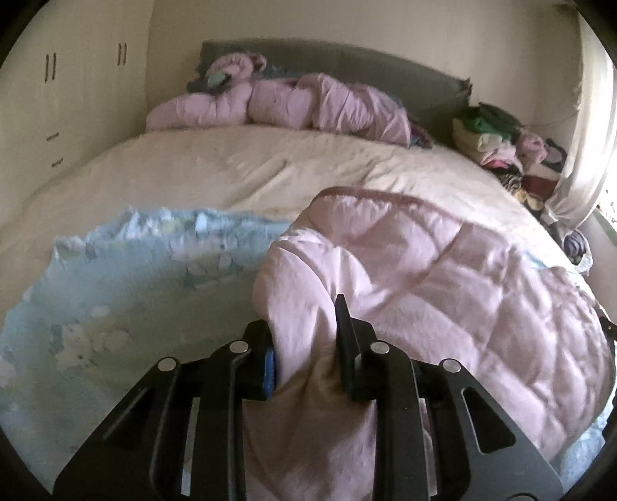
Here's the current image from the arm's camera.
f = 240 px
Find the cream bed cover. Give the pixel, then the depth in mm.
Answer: column 251, row 170, 563 millimetres
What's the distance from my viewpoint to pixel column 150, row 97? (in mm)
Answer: Approximately 1619 millimetres.
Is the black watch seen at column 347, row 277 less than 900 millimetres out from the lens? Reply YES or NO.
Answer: No black watch in view, so I can't say.
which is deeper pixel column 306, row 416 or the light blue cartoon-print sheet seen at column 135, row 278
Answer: I think the light blue cartoon-print sheet seen at column 135, row 278.
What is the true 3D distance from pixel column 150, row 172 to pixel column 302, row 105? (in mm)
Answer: ~749 millimetres
